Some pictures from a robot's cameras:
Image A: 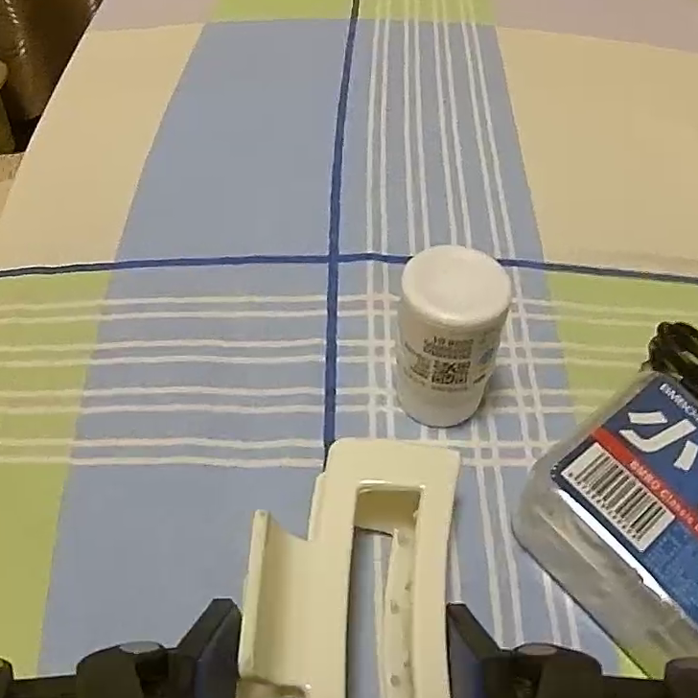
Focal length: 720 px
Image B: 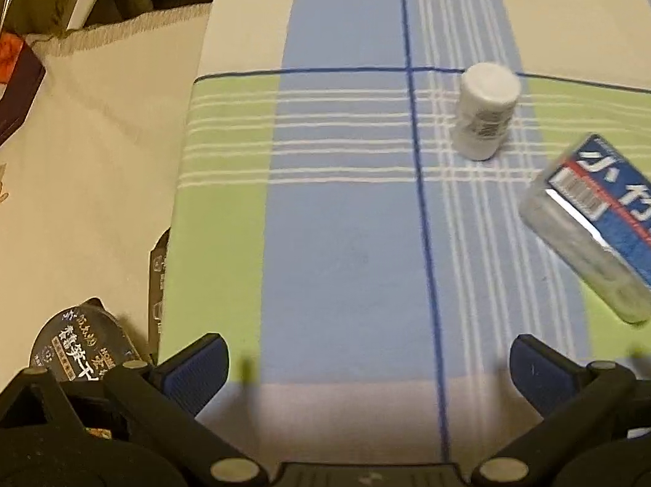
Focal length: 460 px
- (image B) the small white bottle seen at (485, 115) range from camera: 8 in
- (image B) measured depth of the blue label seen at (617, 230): 7 in
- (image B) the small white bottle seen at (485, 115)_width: 1 in
